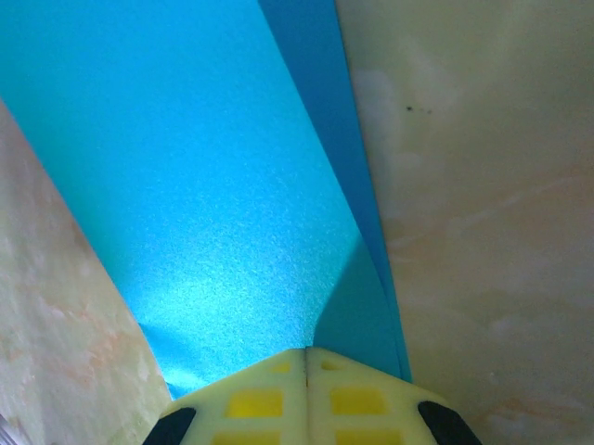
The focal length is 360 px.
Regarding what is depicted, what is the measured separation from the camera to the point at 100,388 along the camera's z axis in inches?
7.64

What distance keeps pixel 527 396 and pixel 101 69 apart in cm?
13.7

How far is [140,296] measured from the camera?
0.445ft

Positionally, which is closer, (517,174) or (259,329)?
(517,174)

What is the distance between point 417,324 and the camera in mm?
74

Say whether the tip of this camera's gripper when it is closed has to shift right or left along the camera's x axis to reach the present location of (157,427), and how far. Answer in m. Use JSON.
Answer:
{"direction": "left", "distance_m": 0.025}

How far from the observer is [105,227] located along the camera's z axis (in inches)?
5.40

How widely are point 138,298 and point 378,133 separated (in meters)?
0.112

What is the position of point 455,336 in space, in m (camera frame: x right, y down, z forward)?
(0.030, 0.022, 0.070)

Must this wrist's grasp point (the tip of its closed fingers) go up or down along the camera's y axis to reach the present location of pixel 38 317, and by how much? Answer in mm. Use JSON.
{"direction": "down", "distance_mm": 24}

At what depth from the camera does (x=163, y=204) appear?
0.110 meters

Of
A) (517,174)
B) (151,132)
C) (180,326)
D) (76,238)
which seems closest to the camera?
(517,174)

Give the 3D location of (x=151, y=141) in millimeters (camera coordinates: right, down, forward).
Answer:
(-43, -24, 105)

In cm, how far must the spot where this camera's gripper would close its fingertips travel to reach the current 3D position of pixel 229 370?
3.4

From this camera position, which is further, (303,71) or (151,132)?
(151,132)

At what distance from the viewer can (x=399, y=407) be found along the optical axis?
6.2 centimetres

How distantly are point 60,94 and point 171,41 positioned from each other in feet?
0.222

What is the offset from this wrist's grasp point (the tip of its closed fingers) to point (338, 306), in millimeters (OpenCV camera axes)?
(7, -17, -10)

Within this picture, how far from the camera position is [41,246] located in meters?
0.191

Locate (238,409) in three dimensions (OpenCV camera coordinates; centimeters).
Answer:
(-1.2, 3.8, 7.2)

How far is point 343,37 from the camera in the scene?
0.067m

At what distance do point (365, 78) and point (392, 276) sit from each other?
1.55 inches

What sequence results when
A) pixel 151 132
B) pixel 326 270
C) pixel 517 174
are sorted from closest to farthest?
pixel 517 174
pixel 326 270
pixel 151 132

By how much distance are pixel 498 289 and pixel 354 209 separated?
30 millimetres

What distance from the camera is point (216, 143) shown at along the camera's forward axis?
0.089m

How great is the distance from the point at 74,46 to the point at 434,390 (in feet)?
0.467
